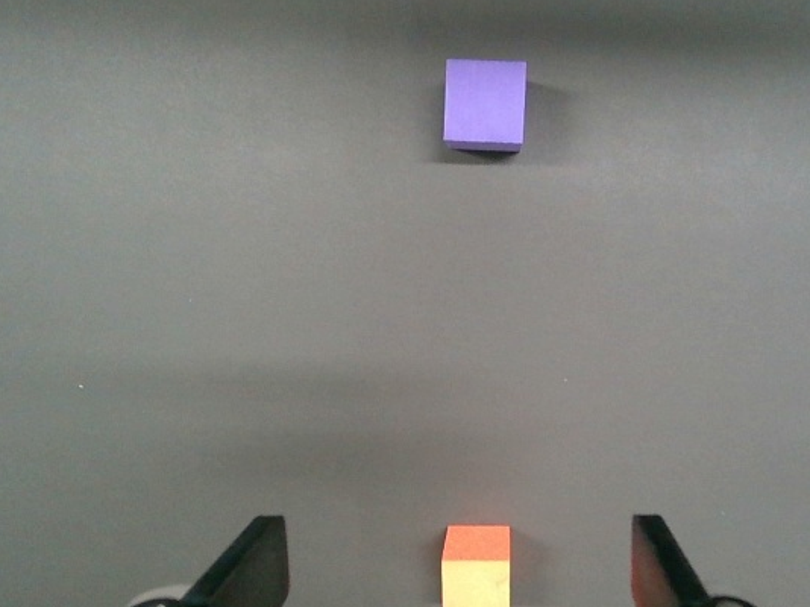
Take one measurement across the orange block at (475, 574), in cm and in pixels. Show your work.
True size: about 6.0 cm
Edge pixels: (442, 574), (510, 574)
Size in pixels = 510 - 442 = 68 px
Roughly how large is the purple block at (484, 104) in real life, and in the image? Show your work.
True size: about 6.4 cm
Edge pixels: (483, 149), (486, 61)
Size in pixels = sqrt((486 - 483)^2 + (149 - 61)^2) = 88 px
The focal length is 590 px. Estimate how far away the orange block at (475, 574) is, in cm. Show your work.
Depth = focal length * true size / size in pixels = 590 * 6.0 / 68 = 52.1 cm
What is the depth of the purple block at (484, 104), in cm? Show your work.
Depth = focal length * true size / size in pixels = 590 * 6.4 / 88 = 42.9 cm
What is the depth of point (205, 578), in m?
0.121
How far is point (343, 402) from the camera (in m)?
0.548
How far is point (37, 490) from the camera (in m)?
0.576
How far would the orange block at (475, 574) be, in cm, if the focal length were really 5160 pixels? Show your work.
Depth = focal length * true size / size in pixels = 5160 * 6.0 / 68 = 455.3 cm
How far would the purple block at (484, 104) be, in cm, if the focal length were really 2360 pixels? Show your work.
Depth = focal length * true size / size in pixels = 2360 * 6.4 / 88 = 171.6 cm
